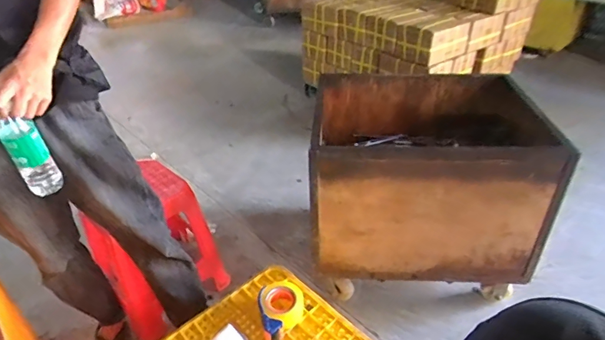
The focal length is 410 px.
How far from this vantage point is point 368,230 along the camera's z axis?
48.83 inches

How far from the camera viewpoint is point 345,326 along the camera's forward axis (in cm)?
102.8

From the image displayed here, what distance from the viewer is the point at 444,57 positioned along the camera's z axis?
2.112 meters

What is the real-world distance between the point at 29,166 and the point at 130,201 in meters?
0.271

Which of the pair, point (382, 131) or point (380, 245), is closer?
point (380, 245)

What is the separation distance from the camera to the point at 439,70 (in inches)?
86.02

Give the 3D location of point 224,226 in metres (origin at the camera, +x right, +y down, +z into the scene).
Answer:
(-0.342, 0.246, 1.784)

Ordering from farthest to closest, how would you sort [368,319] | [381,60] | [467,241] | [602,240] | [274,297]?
[381,60] → [602,240] → [368,319] → [467,241] → [274,297]

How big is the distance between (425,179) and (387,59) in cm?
136.6

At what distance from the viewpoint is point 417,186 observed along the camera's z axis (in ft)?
3.657

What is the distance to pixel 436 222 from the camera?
119.7cm

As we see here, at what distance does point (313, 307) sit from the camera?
1082mm

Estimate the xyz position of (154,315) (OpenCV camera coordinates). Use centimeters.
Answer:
(-47.9, 47.1, 131.7)

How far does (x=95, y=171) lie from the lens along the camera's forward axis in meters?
0.958

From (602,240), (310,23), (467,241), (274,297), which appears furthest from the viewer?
(310,23)

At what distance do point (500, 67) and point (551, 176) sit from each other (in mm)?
1799

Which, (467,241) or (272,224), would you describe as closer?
(467,241)

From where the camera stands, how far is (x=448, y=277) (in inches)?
50.20

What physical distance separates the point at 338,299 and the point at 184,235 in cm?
69.0

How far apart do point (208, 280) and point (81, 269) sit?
458 millimetres

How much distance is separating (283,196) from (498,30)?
139.7 cm

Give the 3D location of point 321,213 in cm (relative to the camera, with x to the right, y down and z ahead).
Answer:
(5.8, 13.0, 122.4)

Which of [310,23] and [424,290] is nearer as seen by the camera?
[424,290]
